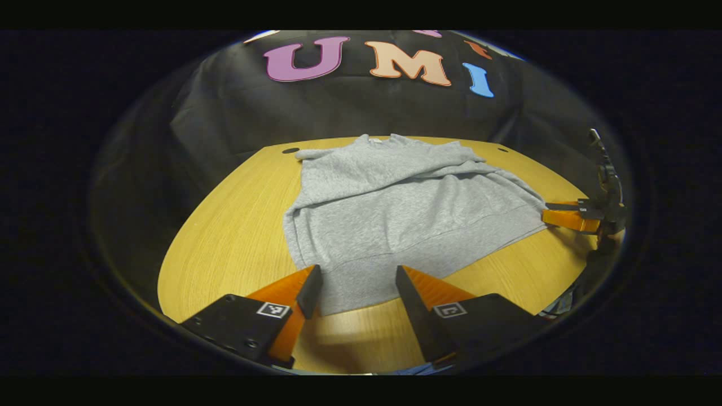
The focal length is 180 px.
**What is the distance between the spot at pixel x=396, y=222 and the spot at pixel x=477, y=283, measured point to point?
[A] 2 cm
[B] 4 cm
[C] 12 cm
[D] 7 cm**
C

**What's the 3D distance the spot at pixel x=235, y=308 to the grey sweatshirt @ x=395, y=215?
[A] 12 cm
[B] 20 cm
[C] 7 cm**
B

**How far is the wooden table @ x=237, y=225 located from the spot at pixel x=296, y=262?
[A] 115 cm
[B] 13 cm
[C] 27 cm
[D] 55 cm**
B

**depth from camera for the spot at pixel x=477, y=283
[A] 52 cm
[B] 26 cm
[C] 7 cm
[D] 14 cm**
D

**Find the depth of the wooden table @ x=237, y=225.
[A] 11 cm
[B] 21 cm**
B

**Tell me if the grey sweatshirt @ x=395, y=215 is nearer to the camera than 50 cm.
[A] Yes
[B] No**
A

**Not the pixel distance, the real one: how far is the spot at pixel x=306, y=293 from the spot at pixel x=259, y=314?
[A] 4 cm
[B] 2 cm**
A

